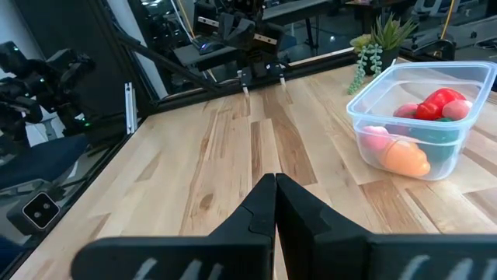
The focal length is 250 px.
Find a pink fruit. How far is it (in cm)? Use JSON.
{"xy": [375, 140], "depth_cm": 29.0}
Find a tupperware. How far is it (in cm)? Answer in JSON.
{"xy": [429, 141], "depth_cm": 24.6}
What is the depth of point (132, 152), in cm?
56.1
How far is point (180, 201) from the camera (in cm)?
36.7
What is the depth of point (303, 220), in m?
0.065
